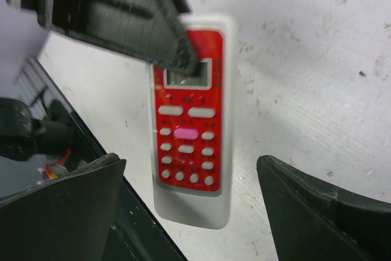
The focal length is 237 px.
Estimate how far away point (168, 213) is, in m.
0.162
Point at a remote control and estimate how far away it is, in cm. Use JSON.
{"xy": [191, 135], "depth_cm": 14.0}
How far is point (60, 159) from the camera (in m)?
0.447
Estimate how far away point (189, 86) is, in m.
0.132
